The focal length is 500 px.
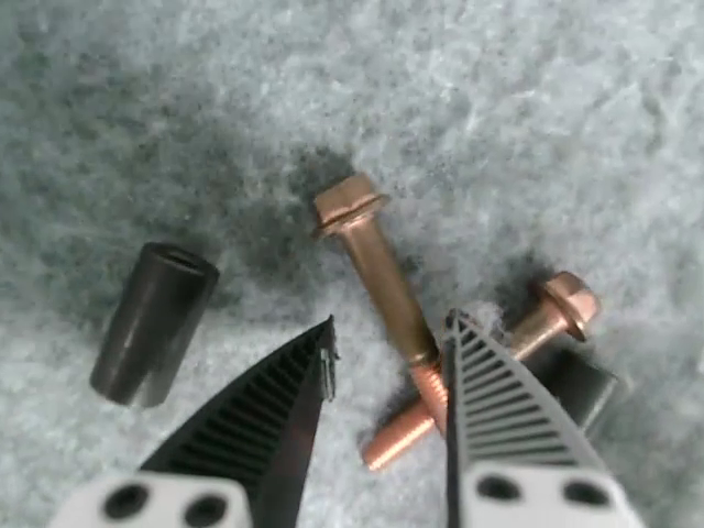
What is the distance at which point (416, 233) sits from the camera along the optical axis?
0.429 feet

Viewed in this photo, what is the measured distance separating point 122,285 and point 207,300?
0.02 meters

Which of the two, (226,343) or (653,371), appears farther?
(653,371)

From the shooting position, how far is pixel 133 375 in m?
0.11

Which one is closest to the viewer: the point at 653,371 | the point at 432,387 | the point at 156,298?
the point at 156,298

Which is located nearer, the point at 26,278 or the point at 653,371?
the point at 26,278

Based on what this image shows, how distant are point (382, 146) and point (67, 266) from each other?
0.08 m

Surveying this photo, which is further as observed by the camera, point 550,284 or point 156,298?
point 550,284

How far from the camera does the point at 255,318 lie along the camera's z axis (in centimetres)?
12.6

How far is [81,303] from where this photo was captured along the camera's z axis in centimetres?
11.8

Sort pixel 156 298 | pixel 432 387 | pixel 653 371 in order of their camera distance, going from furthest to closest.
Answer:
pixel 653 371 → pixel 432 387 → pixel 156 298

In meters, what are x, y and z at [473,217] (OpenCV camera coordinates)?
(0.033, -0.012, 0.133)

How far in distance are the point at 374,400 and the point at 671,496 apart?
4.10 inches

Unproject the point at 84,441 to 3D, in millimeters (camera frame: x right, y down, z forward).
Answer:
(-65, 44, 122)

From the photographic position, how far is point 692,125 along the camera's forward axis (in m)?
0.14

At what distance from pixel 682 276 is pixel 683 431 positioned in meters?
0.05

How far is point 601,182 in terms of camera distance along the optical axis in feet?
0.46

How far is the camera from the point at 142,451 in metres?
0.12

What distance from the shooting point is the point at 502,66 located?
0.426 feet

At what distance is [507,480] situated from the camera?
0.07m

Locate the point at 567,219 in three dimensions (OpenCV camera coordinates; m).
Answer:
(0.060, -0.012, 0.138)

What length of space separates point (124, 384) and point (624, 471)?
0.474ft

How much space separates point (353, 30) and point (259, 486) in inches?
4.06
